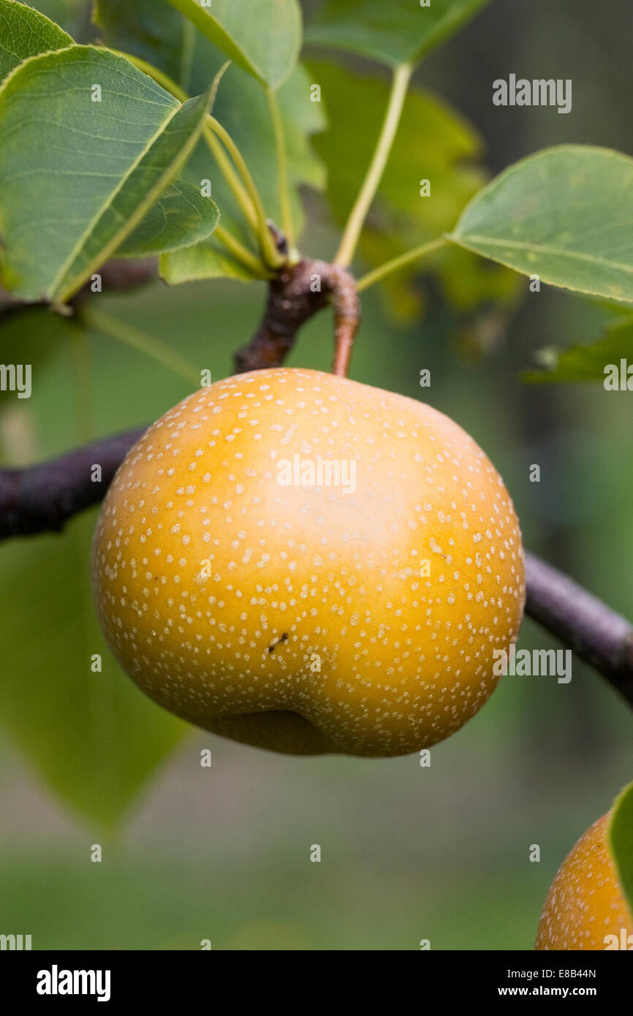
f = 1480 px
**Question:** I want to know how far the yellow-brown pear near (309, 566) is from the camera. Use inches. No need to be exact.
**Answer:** 10 in from the camera.

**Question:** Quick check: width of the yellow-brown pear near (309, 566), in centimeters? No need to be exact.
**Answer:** That'd be about 8 cm.

